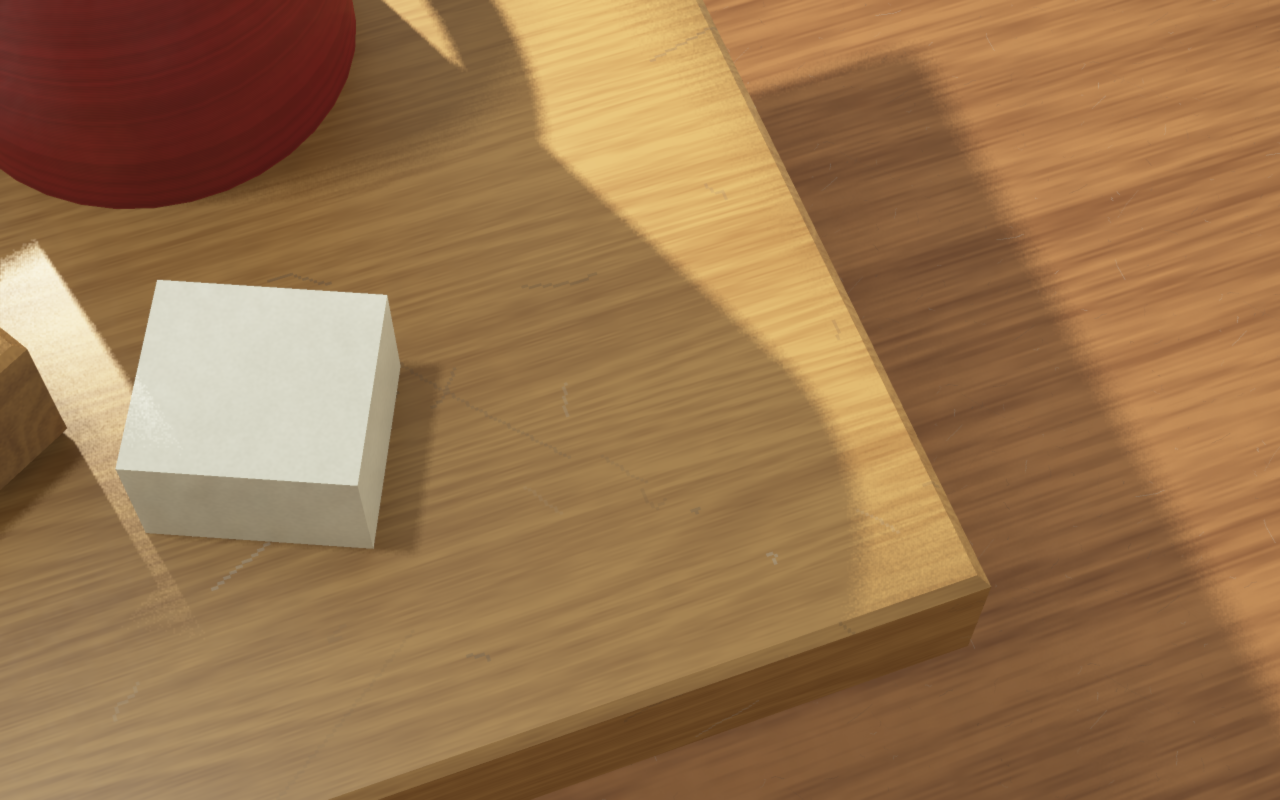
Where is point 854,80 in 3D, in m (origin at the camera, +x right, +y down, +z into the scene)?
(0.125, -0.186, 1.188)

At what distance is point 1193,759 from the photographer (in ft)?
3.25

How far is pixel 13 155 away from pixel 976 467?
0.76m

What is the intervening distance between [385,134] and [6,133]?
6.7 cm

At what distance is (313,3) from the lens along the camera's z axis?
355mm

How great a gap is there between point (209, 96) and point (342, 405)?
64mm

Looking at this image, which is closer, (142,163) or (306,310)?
(306,310)

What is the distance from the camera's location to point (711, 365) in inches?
13.95

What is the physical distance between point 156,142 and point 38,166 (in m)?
0.03

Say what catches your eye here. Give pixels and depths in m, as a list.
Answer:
- block [261,414]: 0.322 m

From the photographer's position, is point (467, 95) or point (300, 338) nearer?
point (300, 338)

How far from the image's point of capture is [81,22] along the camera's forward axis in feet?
1.06

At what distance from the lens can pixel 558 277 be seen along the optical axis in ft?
1.19

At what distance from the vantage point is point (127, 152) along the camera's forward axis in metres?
0.35

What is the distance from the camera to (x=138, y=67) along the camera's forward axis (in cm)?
33.5

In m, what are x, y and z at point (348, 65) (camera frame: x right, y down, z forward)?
(-0.055, -0.063, 0.383)

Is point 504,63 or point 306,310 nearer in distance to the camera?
point 306,310

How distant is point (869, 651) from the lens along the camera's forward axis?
0.34 m
